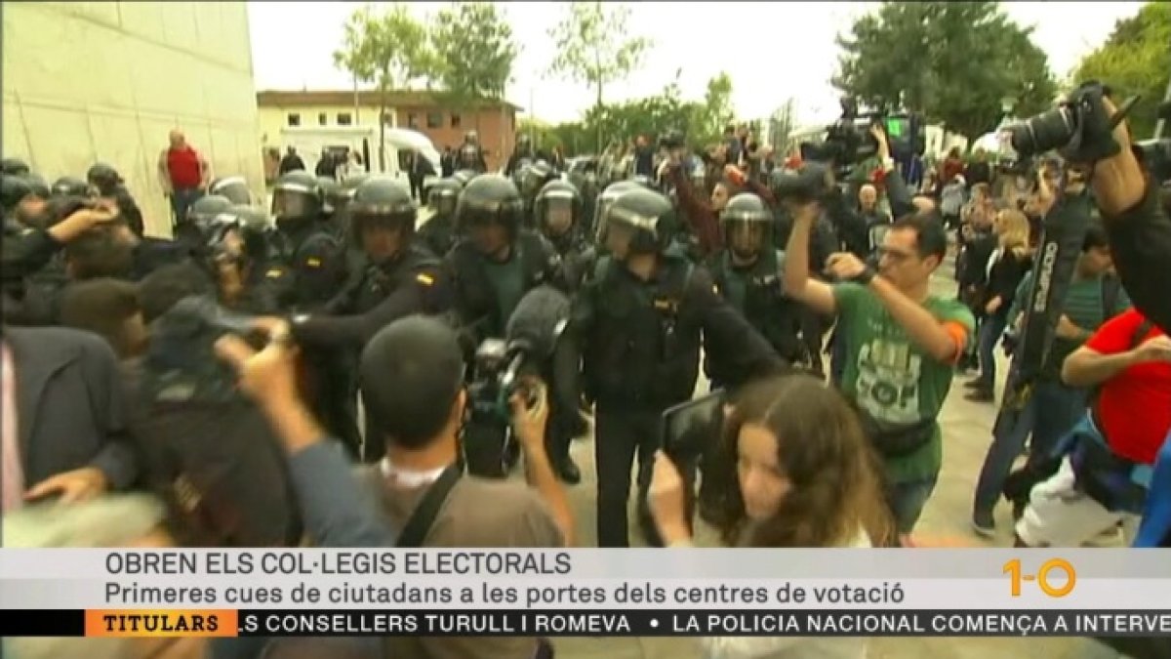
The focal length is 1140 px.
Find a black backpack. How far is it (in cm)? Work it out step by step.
Position in the image: (209, 443)
Endpoints: (154, 321), (256, 544)
Size in the image = √((256 − 154)² + (544 − 321)²) = 245 px
True size ≈ 44.9 cm
Depth = focal length × true size / size in the image = 1140 × 44.9 / 245 = 208.9 cm
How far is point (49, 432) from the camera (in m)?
2.03
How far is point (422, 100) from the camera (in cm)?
236.3
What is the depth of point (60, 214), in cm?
245.5
